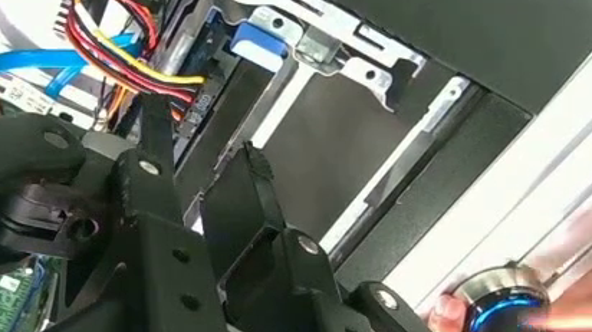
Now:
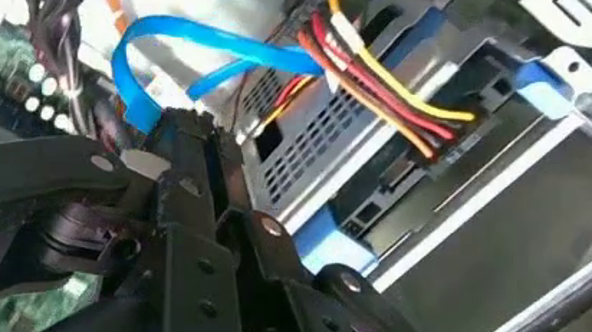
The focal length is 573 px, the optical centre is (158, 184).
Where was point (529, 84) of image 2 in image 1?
[237, 42]
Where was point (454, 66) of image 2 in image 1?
[192, 39]
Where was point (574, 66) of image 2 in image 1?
[278, 22]
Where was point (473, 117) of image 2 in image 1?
[202, 79]
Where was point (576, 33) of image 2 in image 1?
out of view
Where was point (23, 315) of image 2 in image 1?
out of view
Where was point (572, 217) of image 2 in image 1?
[365, 159]
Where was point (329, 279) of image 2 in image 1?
on the gripper
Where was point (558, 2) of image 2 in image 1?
out of view
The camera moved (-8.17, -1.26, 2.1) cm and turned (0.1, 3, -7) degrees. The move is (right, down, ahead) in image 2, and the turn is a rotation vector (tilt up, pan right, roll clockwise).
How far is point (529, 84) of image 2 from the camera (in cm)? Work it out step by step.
Same point in image 1: (237, 42)
Lens distortion: too large to triangulate
Depth by eye ≈ 15.5 cm
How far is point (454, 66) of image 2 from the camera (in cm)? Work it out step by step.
Same point in image 1: (192, 39)
Lens distortion: small
With the camera's turn undone = (192, 39) rotated by (-0.1, -3, 7) degrees = (179, 44)
Parallax in x = 179 − 454 = -275 px
Pixels from centre = 179 − 158 = 21 px
Depth = (focal length × move right − pixels from centre × move ahead) / parallax = (573 × (-8.17) − 21 × 2.1) / (-275) = (-4681.41 − 44.1) / (-275) = -4725.51 / (-275) = 17.2 cm
